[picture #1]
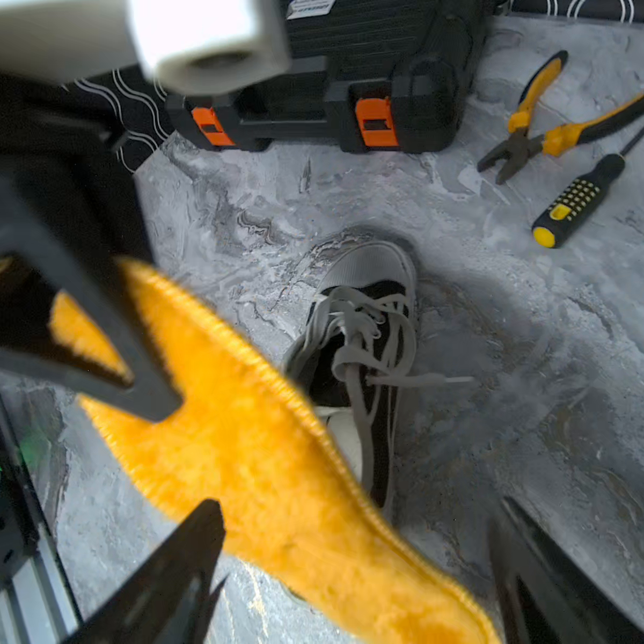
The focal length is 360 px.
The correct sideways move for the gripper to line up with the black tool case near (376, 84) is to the right.
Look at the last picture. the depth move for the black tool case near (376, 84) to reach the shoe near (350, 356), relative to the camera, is closer
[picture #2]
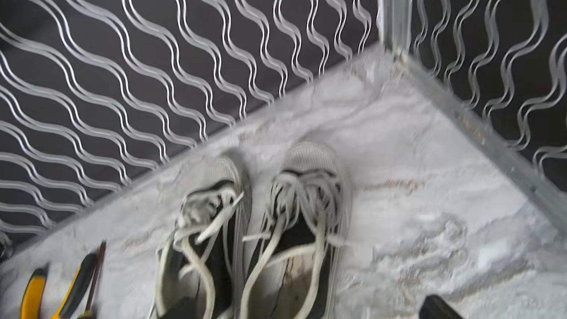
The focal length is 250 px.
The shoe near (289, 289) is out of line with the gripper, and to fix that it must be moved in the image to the right.
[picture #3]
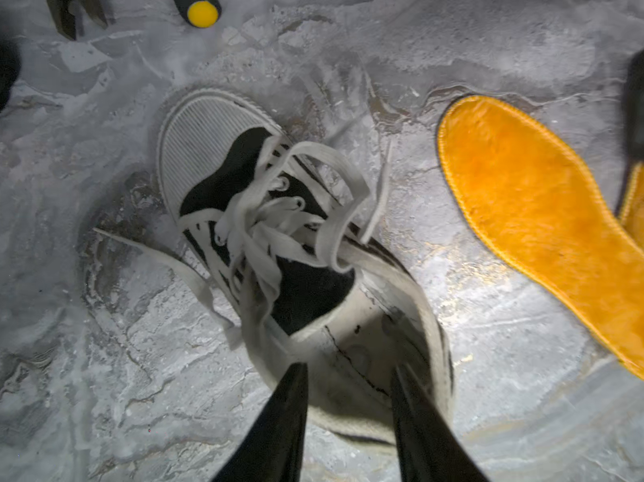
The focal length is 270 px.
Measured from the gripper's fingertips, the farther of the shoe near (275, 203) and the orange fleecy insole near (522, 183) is the orange fleecy insole.
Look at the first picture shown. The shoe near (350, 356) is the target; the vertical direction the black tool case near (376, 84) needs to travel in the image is down.
